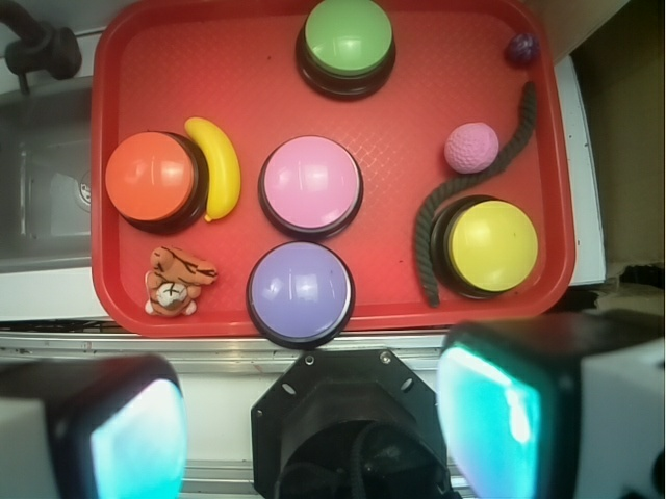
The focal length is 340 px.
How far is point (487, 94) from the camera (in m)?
0.304
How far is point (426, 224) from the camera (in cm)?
28.7
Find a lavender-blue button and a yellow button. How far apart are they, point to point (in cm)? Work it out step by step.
Lavender-blue button: pixel (299, 292), depth ≈ 25.4 cm
Yellow button: pixel (492, 243), depth ≈ 25.7 cm
Gap in the image plane ≈ 15.1 cm
Depth gap = 25.7 − 25.4 = 0.3 cm
Total distance = √(gap in the image plane² + depth gap²) = √(15.1² + 0.3²) = 15.1 cm
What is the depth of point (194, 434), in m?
0.282
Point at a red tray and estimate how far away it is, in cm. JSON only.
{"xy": [125, 72], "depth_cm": 29.9}
